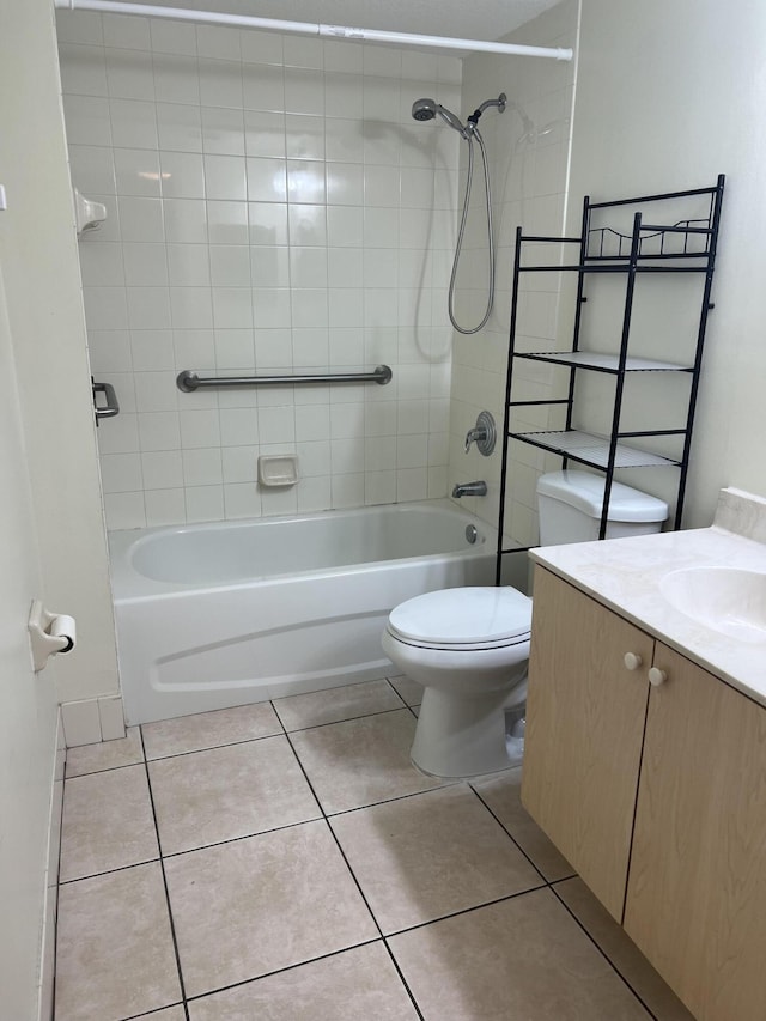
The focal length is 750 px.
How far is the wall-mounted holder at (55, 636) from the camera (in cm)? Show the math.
Endpoints: (38, 601), (38, 672)
Actual size ≈ 15.4 cm
Size in the image = 672 − 601 = 71 px
Depth = focal length × actual size ÷ size in the image = 750 × 15.4 ÷ 71 = 162.7 cm
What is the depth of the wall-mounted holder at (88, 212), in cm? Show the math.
Endpoints: (79, 191), (79, 235)
Actual size ≈ 11.4 cm
Size in the image = 235 − 191 = 44 px
Depth = focal length × actual size ÷ size in the image = 750 × 11.4 ÷ 44 = 194.3 cm
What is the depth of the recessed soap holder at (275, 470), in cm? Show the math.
Endpoints: (257, 472), (298, 472)
Actual size ≈ 16.6 cm
Size in the image = 298 − 257 = 41 px
Depth = focal length × actual size ÷ size in the image = 750 × 16.6 ÷ 41 = 303.7 cm
